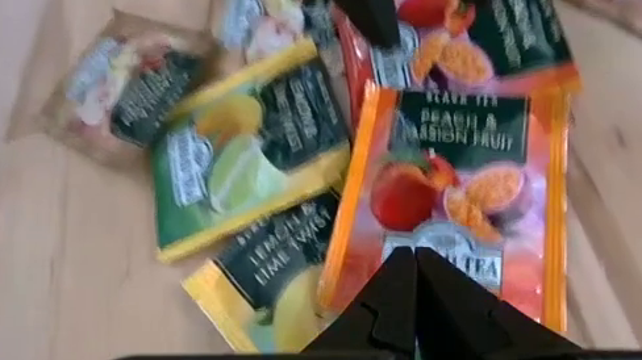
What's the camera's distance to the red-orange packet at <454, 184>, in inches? around 5.0 in
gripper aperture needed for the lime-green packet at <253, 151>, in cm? around 7.3 cm
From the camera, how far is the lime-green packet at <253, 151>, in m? around 0.149 m
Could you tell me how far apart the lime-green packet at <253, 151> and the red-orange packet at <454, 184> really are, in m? around 0.071 m
